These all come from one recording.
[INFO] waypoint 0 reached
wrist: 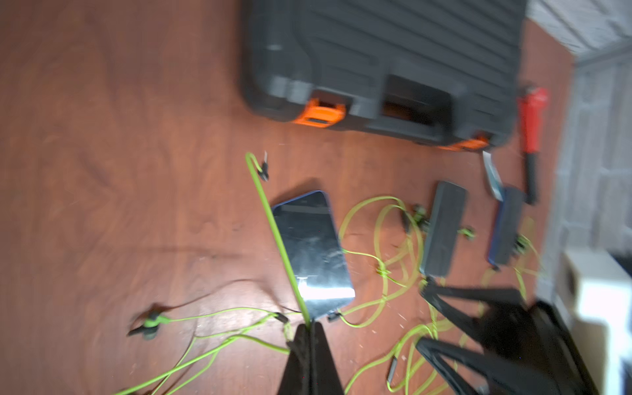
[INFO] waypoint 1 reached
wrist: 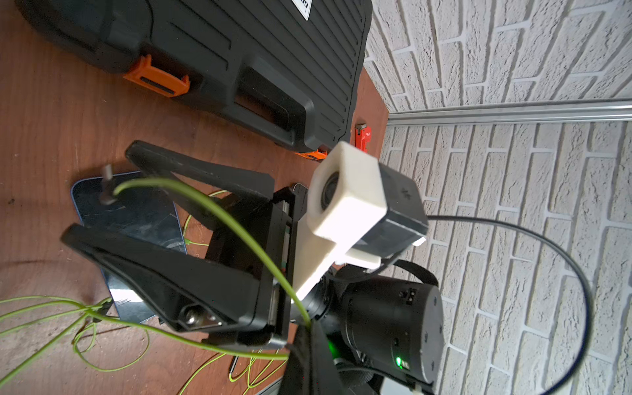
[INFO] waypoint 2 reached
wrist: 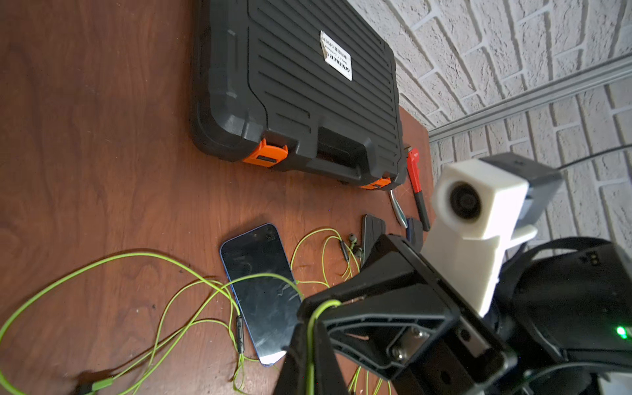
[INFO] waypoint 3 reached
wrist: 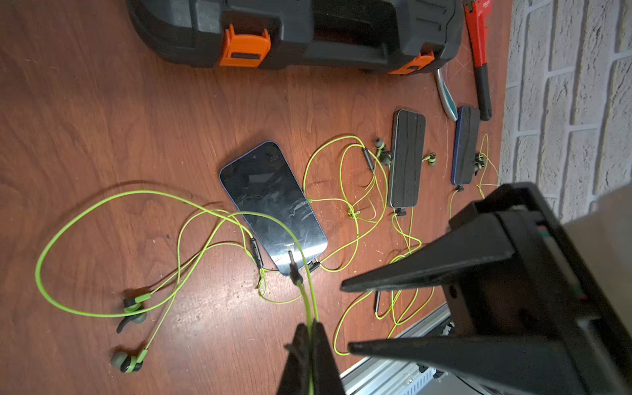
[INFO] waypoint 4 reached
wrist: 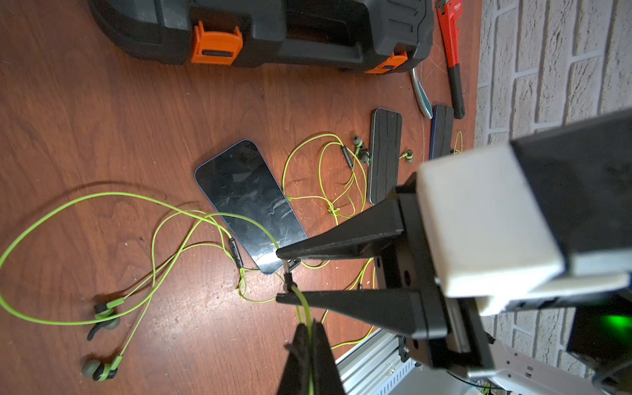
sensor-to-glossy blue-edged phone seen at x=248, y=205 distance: 25.1 centimeters.
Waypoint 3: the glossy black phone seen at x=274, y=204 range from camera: 25.6 centimeters.
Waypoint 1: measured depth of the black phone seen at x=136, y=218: 21.8 centimeters.
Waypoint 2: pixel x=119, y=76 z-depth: 21.1 centimeters.
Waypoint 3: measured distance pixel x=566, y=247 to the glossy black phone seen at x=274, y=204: 22.3 centimeters.
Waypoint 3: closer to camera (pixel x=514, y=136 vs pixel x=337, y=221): Pixel x=337, y=221.
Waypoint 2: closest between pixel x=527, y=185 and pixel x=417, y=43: Pixel x=527, y=185.
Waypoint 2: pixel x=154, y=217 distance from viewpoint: 21.2 centimeters.
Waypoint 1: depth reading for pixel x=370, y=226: 8.9 centimeters.
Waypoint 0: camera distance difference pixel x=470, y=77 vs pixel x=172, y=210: 4.3 centimeters.
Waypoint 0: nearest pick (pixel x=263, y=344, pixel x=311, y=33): Pixel x=311, y=33.
